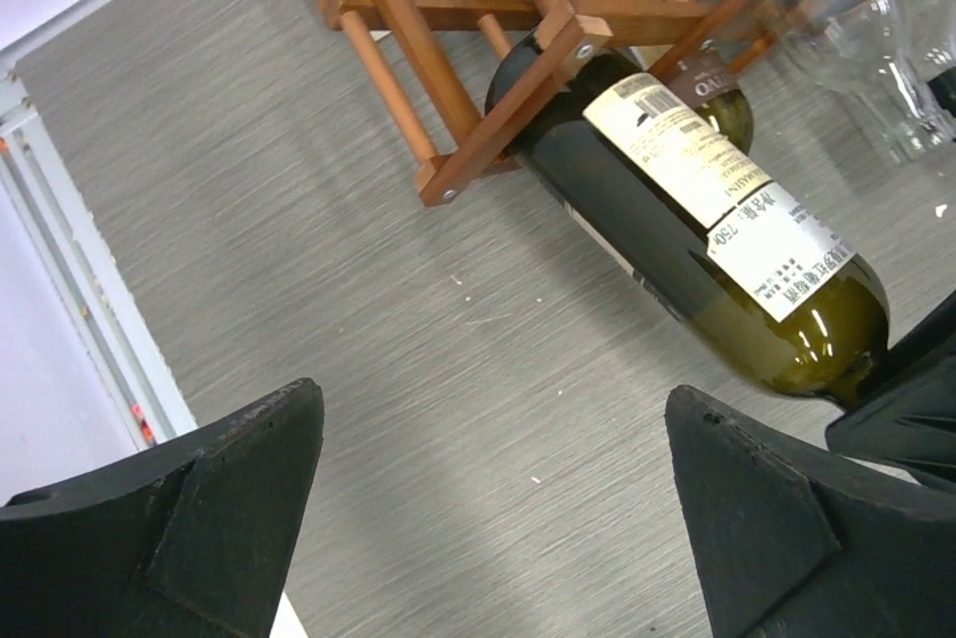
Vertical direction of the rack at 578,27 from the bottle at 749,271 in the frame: up
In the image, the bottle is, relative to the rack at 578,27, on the right.
